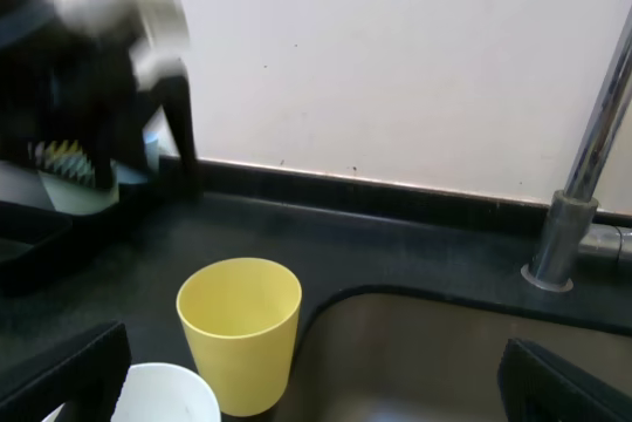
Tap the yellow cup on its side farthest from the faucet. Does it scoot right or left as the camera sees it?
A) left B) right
B)
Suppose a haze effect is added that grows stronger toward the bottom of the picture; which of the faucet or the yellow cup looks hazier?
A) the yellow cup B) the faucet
A)
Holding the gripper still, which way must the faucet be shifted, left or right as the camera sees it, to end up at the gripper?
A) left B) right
A)
